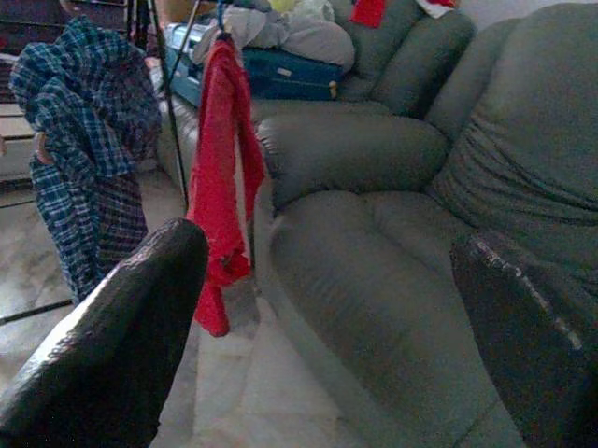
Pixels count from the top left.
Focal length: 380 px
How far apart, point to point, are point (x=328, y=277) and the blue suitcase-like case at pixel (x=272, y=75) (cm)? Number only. 65.5
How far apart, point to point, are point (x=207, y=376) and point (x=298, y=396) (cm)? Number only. 21.4
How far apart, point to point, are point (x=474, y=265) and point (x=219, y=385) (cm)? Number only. 88.1
